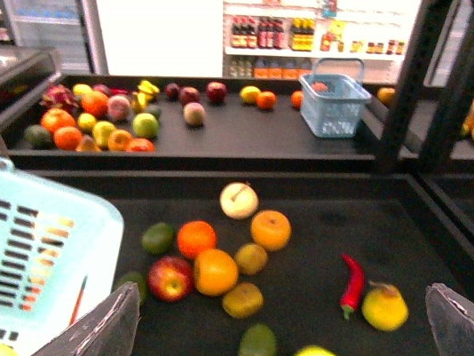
Which appears later when sweeping across the photo from left to right, the red apple or the lemon?
(1) the lemon (2) the red apple
=> (1)
Looking from the camera, should the label 'the lemon is on the right of the green fruit at (257, 349)' be rejected?
(1) no (2) yes
=> (1)
In the camera image, is it false that the red chili at (351, 282) isn't on the green fruit at (257, 349)'s left?
(1) no (2) yes
=> (1)
If the photo is rotated 180 degrees, on which side of the red apple does the red chili at (351, 282) appear, right or left?
(1) left (2) right
=> (1)
